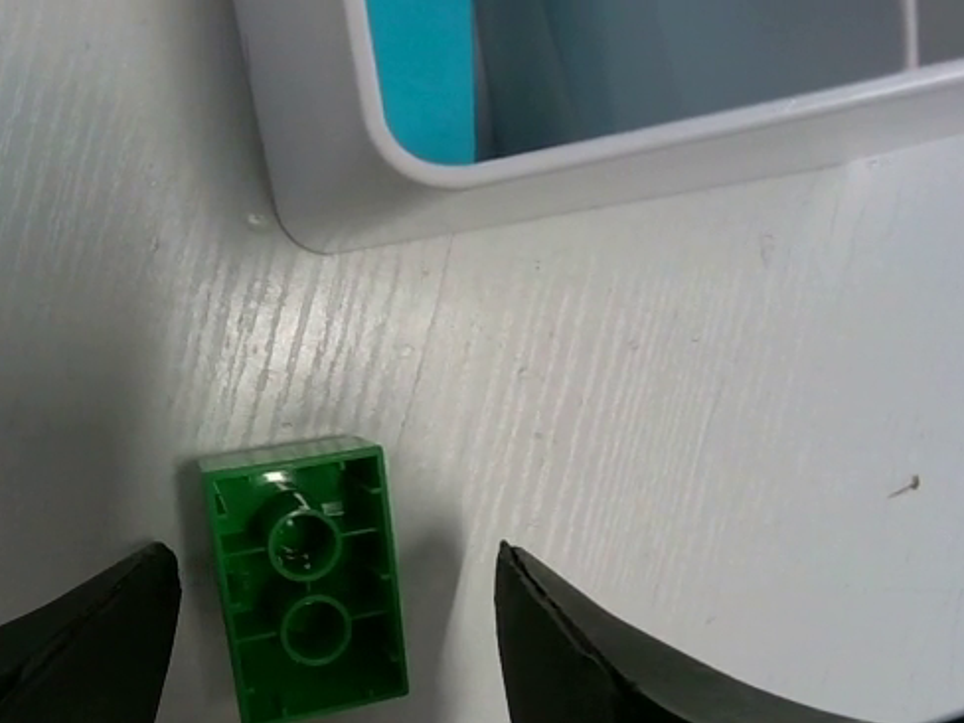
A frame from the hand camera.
Q1. To find the white bin seen at (848, 76) in a copy of this photo flipped top-to-bottom, should you look on the left or right?
1: right 2: left
A1. 1

Q2. Would a gripper entering from the left border of the photo reach the green brick seen at (299, 510) sooner than one entering from the right border?
1: no 2: yes
A2. 2

